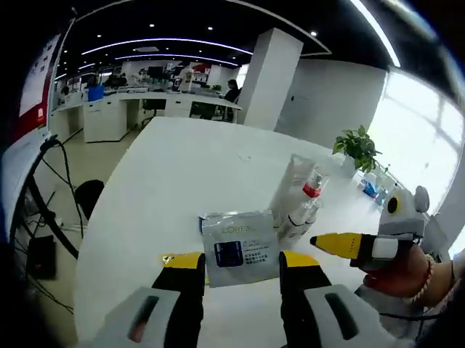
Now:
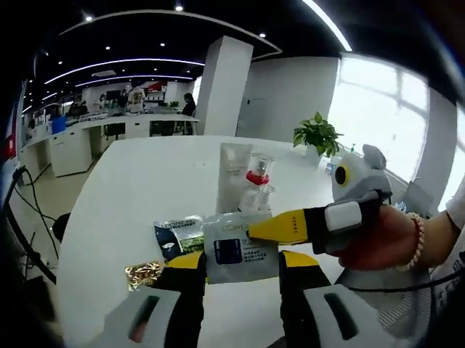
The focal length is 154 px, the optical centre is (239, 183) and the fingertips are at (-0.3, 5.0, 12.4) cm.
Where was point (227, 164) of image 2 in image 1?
[292, 175]
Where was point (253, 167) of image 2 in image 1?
[310, 179]
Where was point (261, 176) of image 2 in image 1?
[314, 189]
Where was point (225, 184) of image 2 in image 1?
[284, 192]
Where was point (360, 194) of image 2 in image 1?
[401, 231]
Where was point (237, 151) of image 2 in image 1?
[303, 164]
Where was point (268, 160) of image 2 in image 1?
[324, 176]
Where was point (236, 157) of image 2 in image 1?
[301, 169]
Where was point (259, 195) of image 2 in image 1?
[310, 207]
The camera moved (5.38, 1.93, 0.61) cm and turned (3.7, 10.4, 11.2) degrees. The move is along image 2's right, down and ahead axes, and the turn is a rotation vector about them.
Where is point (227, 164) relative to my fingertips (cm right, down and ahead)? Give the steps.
Same point in image 1: (292, 175)
Lens distortion: too large to triangulate
Depth by eye ~ 23.6 cm
Right of the camera = (x - centre x) * depth / focal length = (227 - 239) * 23.6 / 154 = -1.8 cm
Down from the camera = (y - centre y) * depth / focal length = (164 - 183) * 23.6 / 154 = -2.9 cm
From the fingertips = (right, down, depth) - fingertips = (-1.8, -2.9, 23.6) - (-0.3, 5.0, 12.4) = (-1.5, -7.9, 11.2) cm
Between the fingers? no
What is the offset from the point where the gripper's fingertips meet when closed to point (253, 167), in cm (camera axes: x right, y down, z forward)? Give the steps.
Same point in image 1: (310, 179)
Lens distortion: too large to triangulate
Depth by eye ~ 27.5 cm
Right of the camera = (x - centre x) * depth / focal length = (253 - 239) * 27.5 / 154 = 2.5 cm
Down from the camera = (y - centre y) * depth / focal length = (167 - 183) * 27.5 / 154 = -2.9 cm
From the fingertips = (right, down, depth) - fingertips = (2.5, -2.9, 27.5) - (-0.3, 5.0, 12.4) = (2.8, -7.9, 15.1) cm
Between the fingers? no
